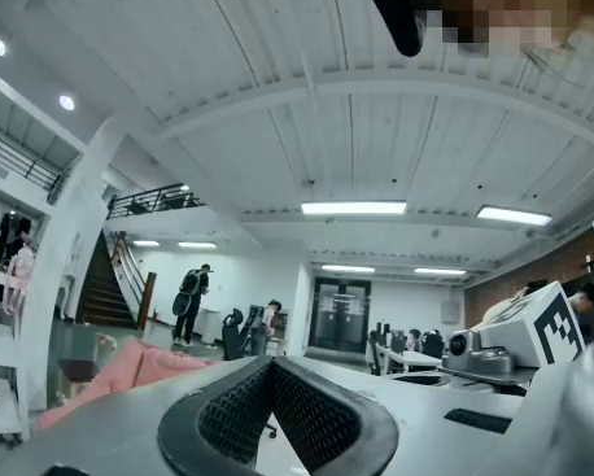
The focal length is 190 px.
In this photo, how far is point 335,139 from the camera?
6.262 feet

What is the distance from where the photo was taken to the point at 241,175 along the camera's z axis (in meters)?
2.55

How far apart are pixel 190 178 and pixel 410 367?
4.04 meters

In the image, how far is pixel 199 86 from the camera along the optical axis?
4.580ft

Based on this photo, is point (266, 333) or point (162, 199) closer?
point (266, 333)

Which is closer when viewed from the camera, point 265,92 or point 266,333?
point 265,92

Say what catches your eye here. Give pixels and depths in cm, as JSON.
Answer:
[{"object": "pink chair", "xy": [127, 371], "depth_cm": 63.2}]

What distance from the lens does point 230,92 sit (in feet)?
4.84

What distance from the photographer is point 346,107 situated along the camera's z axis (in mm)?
1572

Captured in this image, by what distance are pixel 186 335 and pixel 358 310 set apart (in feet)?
13.72

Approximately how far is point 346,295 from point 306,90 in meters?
4.84

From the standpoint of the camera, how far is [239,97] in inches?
55.99

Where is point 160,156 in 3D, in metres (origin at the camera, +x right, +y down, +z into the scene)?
(-1.464, -0.950, 1.799)

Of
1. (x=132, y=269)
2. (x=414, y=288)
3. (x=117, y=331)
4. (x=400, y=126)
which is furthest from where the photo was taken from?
(x=414, y=288)

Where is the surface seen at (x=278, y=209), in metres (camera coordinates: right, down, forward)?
(-0.307, -0.481, 3.283)

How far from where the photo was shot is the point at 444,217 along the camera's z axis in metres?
2.72

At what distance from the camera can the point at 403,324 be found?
4628 millimetres

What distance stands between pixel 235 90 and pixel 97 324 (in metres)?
4.07
